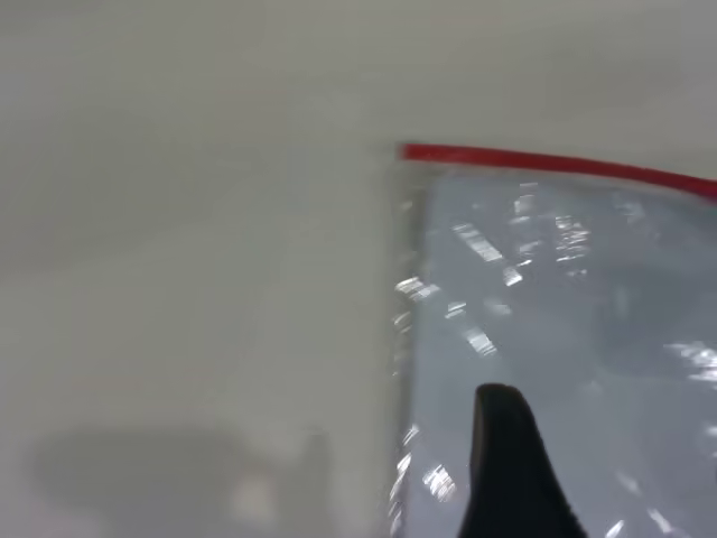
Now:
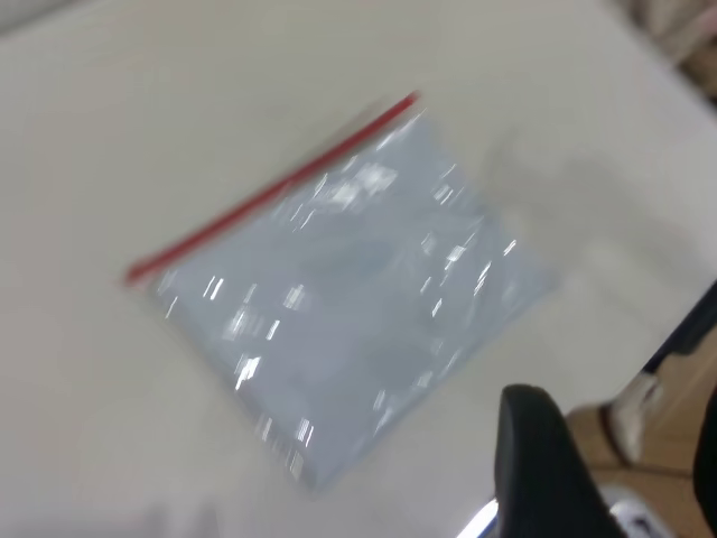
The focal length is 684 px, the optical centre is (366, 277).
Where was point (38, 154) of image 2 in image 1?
[367, 83]
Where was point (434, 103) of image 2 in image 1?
out of view
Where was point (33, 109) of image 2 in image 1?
[378, 26]
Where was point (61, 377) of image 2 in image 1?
[308, 380]
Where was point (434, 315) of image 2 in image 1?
out of view
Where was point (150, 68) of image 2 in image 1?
[528, 20]
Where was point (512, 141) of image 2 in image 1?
out of view
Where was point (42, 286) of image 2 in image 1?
[322, 251]
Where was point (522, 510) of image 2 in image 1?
on the gripper
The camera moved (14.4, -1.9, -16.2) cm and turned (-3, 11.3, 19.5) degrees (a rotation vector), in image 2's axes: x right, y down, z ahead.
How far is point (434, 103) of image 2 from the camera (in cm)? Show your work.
Same point in image 1: out of view, so can't triangulate
Estimated depth ≈ 71.3 cm
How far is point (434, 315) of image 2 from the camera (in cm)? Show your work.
Same point in image 1: out of view, so can't triangulate
Estimated depth ≈ 62.9 cm
